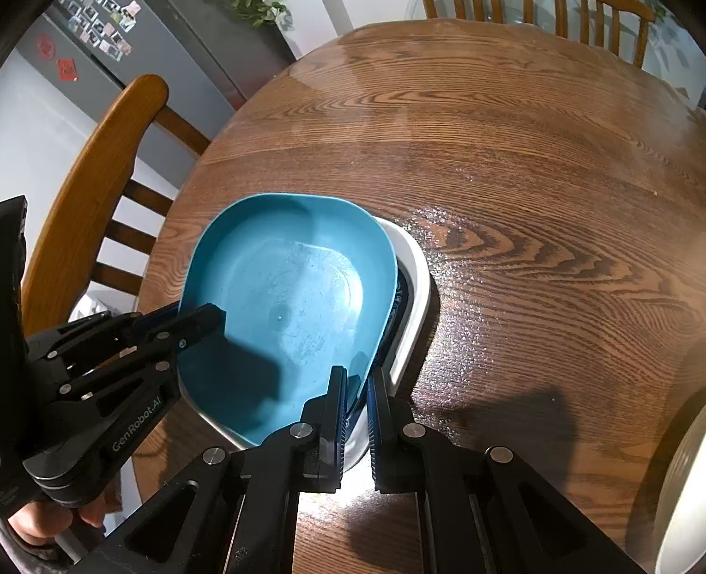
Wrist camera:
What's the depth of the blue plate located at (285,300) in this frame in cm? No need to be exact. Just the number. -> 16
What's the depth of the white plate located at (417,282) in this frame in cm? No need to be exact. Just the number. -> 13
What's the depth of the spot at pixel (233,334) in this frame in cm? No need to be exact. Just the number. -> 16
